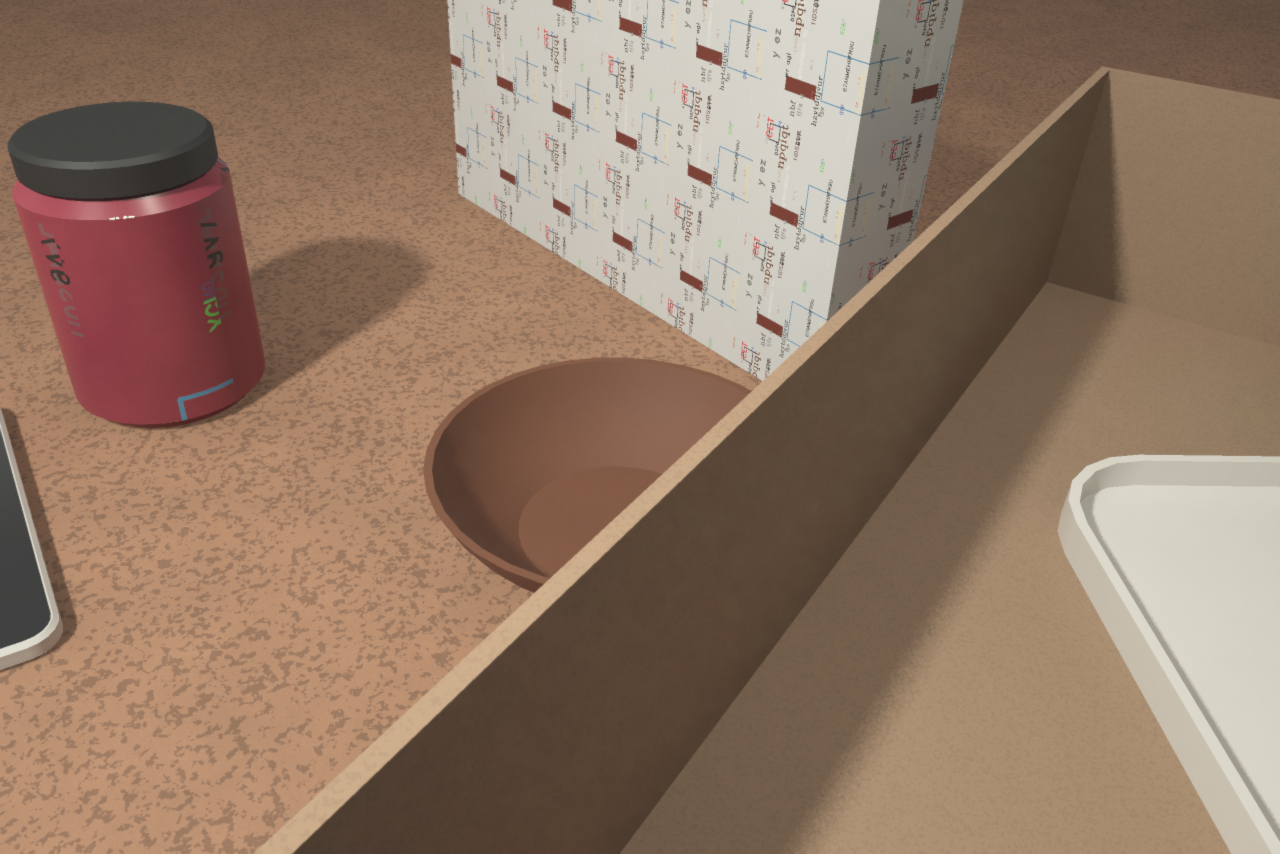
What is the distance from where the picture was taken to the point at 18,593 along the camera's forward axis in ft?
1.135

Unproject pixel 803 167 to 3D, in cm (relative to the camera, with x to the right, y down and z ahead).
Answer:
(6.7, -10.6, 42.5)

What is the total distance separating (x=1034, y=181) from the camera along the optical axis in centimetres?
45.4

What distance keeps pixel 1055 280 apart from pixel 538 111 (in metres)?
0.300

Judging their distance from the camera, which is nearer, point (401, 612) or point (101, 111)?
point (401, 612)

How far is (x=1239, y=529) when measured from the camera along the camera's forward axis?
40.6 cm

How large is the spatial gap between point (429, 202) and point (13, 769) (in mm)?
423

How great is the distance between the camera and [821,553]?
359mm

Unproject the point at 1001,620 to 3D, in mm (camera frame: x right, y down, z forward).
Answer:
(126, 67, 363)

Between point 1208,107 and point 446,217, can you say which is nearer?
point 1208,107

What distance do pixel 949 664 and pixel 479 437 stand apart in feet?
0.619

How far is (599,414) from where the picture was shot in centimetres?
43.0

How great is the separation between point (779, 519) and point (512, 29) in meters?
0.360

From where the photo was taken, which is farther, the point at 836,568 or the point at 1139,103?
the point at 1139,103

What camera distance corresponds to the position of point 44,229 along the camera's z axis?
0.386 meters

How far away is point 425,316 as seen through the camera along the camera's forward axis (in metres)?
0.528

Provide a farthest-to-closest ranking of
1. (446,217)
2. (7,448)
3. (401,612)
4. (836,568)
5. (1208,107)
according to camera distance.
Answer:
(446,217)
(1208,107)
(7,448)
(836,568)
(401,612)

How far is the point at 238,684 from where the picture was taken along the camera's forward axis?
12.96 inches

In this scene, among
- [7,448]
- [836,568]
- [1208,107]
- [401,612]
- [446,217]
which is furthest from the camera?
[446,217]

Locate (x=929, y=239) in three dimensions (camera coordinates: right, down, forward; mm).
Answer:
(94, -61, 340)

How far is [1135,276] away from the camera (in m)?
0.558

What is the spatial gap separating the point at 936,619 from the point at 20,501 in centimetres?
33.4

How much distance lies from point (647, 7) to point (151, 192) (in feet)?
0.734
